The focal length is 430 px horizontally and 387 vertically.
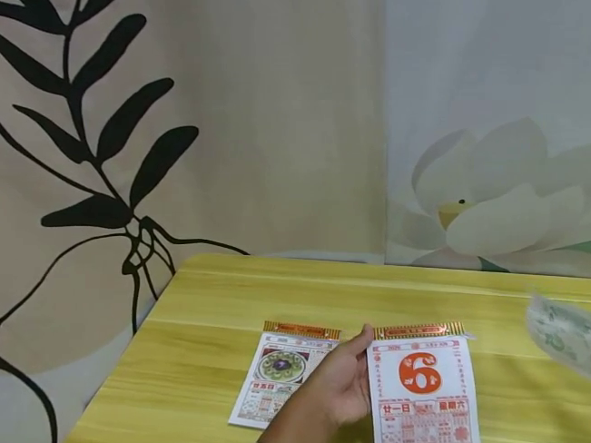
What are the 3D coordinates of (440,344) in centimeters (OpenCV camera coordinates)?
(18.0, 16.8, 52.0)

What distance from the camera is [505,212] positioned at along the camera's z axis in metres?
0.687

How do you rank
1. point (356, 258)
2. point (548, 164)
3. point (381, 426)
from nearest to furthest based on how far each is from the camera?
point (381, 426) → point (548, 164) → point (356, 258)

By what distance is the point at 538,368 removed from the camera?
595mm

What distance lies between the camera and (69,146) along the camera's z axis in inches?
22.62

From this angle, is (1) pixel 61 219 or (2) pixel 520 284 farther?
(2) pixel 520 284

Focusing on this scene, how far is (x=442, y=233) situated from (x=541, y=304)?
0.237 meters

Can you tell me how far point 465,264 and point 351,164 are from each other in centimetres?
31.2

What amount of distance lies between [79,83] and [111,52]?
0.060 meters

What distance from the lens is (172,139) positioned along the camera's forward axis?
709 mm

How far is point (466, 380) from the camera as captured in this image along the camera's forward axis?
1.617 feet

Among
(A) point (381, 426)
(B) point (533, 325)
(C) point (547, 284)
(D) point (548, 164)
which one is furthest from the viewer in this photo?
(C) point (547, 284)

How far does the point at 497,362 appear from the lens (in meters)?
0.607

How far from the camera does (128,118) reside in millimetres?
649

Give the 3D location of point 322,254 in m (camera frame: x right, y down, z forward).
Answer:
(0.053, 0.072, 0.827)

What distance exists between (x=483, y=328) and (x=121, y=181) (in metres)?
0.617

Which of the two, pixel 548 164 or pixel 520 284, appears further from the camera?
pixel 520 284

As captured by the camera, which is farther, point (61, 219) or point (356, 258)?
point (356, 258)

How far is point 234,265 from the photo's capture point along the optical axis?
0.847 metres

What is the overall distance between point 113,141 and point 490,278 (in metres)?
0.648

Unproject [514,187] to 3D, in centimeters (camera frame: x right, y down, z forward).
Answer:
(34.0, -5.9, 65.4)

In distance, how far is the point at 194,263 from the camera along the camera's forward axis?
0.860 meters

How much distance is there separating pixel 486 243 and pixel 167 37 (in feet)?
1.997
